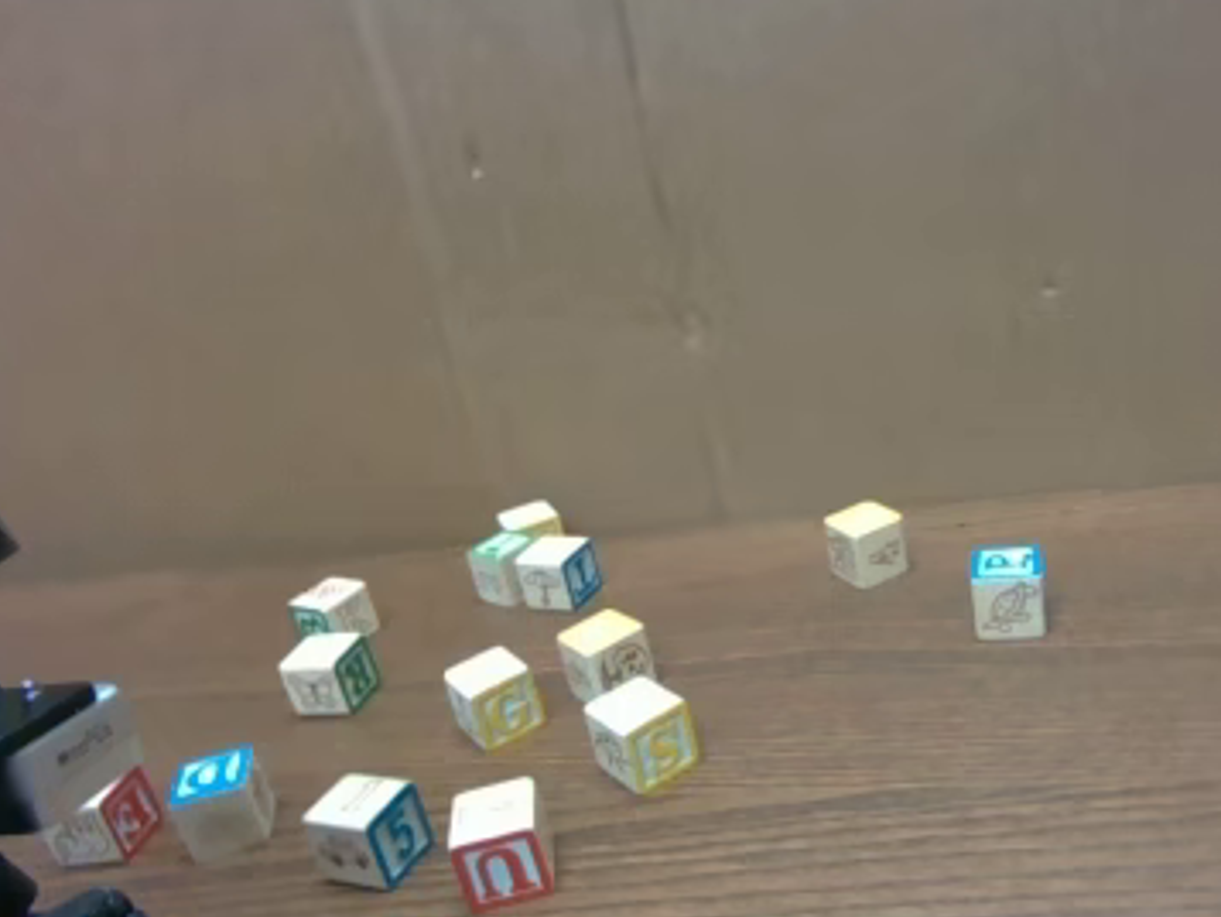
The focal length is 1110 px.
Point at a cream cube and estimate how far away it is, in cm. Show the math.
Position in the image: (863, 532)
Edges: (859, 503), (872, 584)
Apparent size = sqrt((872 - 859)^2 + (584 - 503)^2) = 82 px
True size ≈ 4.1 cm
Depth = focal length * true size / apparent size = 1110 * 4.1 / 82 = 55.5 cm
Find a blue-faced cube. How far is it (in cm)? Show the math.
Position in the image: (1007, 566)
Edges: (1008, 545), (1008, 638)
Apparent size = 638 - 545 = 93 px
True size ≈ 4.0 cm
Depth = focal length * true size / apparent size = 1110 * 4.0 / 93 = 47.7 cm
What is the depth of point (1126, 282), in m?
0.56
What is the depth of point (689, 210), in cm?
58.6
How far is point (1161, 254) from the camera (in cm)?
54.9
